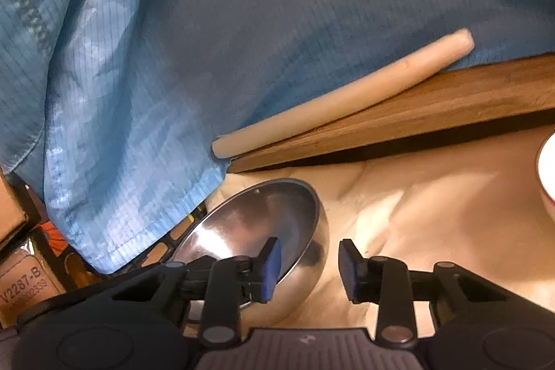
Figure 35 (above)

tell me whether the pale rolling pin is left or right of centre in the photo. right
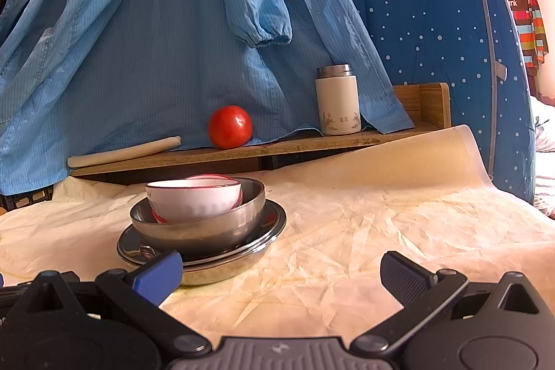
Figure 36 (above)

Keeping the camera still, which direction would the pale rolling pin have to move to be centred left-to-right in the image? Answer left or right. right
